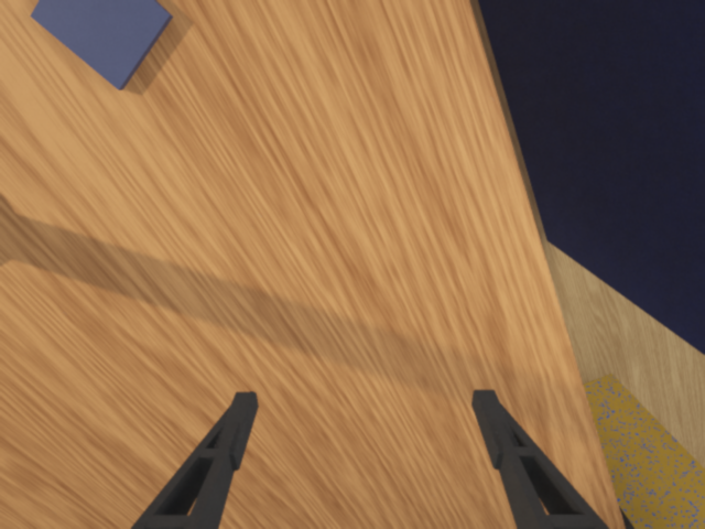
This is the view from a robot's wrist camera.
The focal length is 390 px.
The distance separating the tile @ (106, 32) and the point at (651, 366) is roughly 180.0 cm.
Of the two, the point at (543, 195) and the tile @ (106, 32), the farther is the point at (543, 195).
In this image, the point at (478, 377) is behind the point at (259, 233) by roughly 7.8 cm.
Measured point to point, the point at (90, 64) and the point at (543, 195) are 106.7 cm apart.
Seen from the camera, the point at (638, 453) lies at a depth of 118.4 cm.
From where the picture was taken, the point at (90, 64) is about 26.3 cm away.
